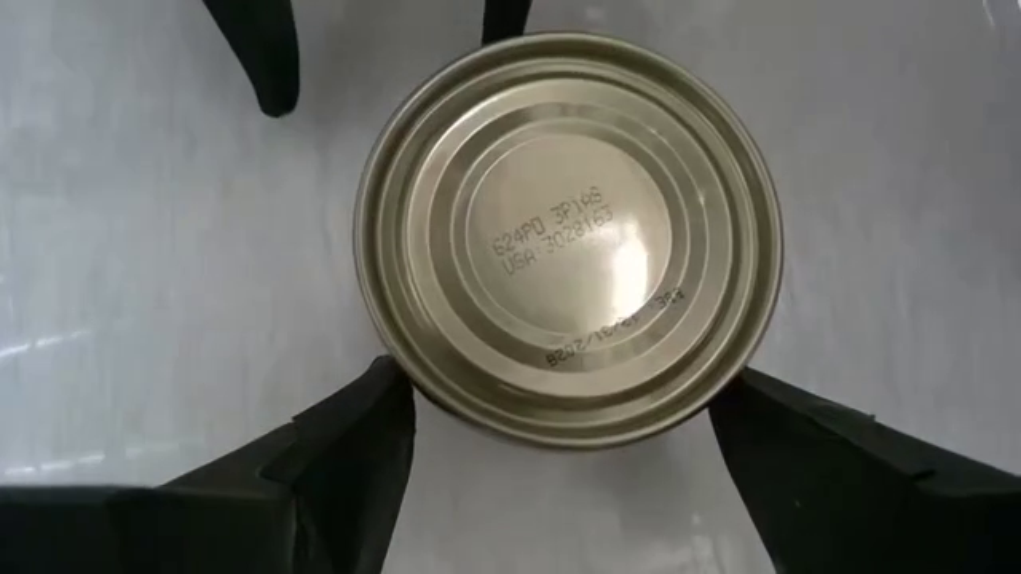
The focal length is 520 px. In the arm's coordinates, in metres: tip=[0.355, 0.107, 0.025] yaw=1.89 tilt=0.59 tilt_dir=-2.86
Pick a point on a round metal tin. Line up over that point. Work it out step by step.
Round metal tin: pixel (568, 214)
Where the gripper would land: (563, 377)
Gap right in the image ≈ -0.001 m
Gap up in the image ≈ 0.028 m
Image right, in the arm's axes = (cos(yaw), sin(yaw)) = (cos(1.89), sin(1.89)) = (-0.314, 0.949)
Image up, in the arm's axes = (-sin(yaw), cos(yaw)) = (-0.949, -0.314)
Move = gap right · image right + gap up · image up = -0.001 · (-0.314, 0.949) + 0.028 · (-0.949, -0.314) = (-0.026, -0.010) m
Target = tip + move = (0.355, 0.107) + (-0.026, -0.010) = (0.329, 0.097) m
Distance to move = √((-0.026)² + (-0.010)²) = 0.028 m
Lined up already (within 0.02 m)? 0.028 ≥ 0.02, so no
